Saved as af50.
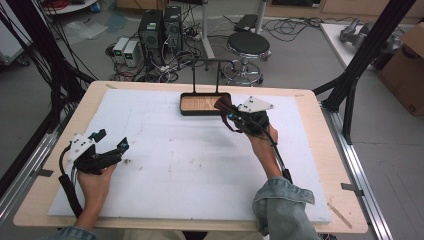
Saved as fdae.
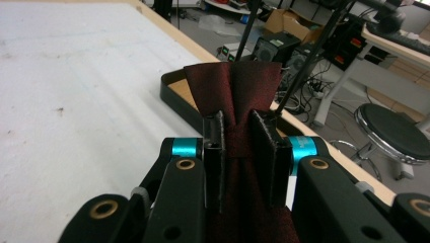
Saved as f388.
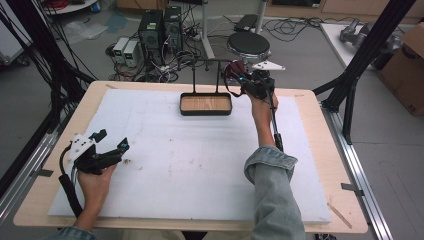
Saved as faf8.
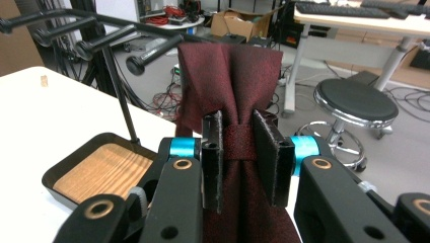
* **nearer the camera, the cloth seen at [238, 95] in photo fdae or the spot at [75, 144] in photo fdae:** The cloth seen at [238, 95] in photo fdae.
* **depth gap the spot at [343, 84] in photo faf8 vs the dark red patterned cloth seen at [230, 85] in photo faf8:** 86.9cm.
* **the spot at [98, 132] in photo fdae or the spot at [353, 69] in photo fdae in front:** The spot at [98, 132] in photo fdae.
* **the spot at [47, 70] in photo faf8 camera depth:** 54.3cm.
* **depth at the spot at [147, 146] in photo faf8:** 34.8cm.
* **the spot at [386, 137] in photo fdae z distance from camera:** 84.3cm.
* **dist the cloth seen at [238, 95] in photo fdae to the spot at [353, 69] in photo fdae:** 168.7cm.
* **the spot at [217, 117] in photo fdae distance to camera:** 9.8cm.
